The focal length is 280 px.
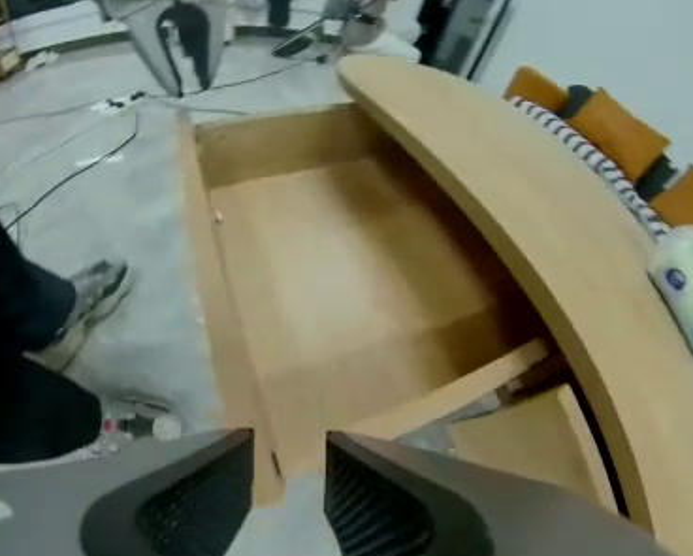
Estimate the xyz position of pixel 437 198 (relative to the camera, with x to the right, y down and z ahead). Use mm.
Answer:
(115, -98, 352)

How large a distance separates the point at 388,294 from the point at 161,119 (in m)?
1.166

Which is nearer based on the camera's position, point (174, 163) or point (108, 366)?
point (108, 366)

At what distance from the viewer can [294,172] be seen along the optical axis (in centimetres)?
34.3

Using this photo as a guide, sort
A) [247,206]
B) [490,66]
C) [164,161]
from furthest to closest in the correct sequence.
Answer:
[490,66] > [164,161] > [247,206]

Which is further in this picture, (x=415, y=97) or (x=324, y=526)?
(x=324, y=526)

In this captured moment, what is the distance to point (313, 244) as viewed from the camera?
0.280 metres

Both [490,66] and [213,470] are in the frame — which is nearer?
[213,470]

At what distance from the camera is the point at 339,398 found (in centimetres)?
20.0

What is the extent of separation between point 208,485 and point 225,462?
0.011 m

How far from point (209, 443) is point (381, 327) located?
0.176m

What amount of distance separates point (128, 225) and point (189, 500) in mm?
760

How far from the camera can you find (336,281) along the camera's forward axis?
0.851ft

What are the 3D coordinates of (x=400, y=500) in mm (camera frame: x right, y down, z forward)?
(16, 58, 64)

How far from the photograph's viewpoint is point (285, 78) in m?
1.445

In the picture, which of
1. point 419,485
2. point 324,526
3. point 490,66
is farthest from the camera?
point 490,66

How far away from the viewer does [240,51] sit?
1636mm

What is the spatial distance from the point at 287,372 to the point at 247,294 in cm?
7.8

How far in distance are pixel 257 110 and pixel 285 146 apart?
3.372 ft

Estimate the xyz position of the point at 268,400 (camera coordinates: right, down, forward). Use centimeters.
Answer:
(-5.5, 8.9, 19.0)

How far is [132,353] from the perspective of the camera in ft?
1.427

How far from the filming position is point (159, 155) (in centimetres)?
76.5

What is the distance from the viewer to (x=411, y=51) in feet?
5.480
